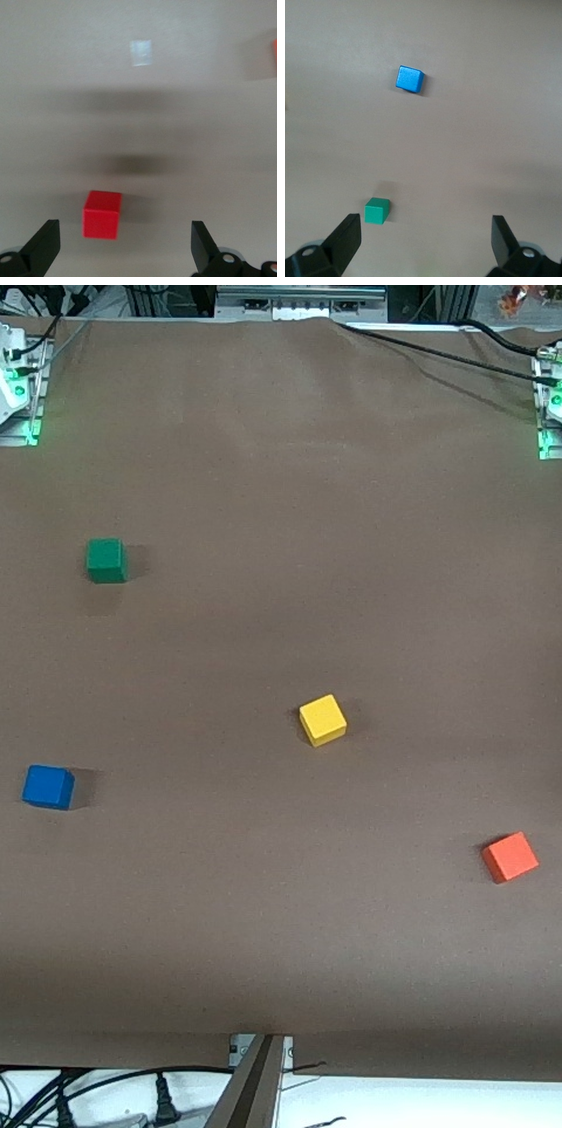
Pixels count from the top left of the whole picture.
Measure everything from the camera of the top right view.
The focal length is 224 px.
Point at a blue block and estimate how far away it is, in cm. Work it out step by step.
Position in the image: (410, 79)
Edge pixels: (397, 76), (422, 83)
Size in pixels = sqrt((422 - 397)**2 + (83 - 76)**2) = 26 px
Real size ~ 6.1 cm
Depth = focal length * real size / size in pixels = 224 * 6.1 / 26 = 52.6 cm
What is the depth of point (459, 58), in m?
0.54
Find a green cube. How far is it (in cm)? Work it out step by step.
Position in the image: (377, 210)
Edge pixels: (375, 224), (378, 198)
Size in pixels = sqrt((378 - 375)**2 + (224 - 198)**2) = 26 px
Real size ~ 6.7 cm
Depth = focal length * real size / size in pixels = 224 * 6.7 / 26 = 57.7 cm
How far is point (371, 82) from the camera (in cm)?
56.3
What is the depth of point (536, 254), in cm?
10.2
